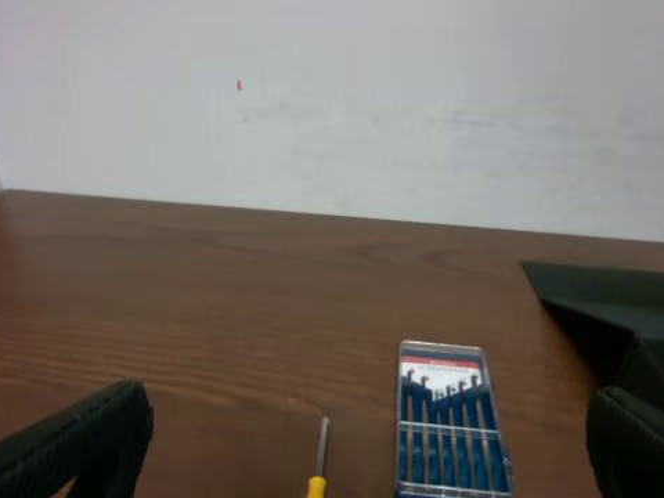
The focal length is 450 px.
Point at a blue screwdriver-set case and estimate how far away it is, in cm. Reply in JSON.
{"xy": [453, 457], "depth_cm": 28.0}
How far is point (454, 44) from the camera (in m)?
0.522
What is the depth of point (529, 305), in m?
0.462
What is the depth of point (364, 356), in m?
0.380
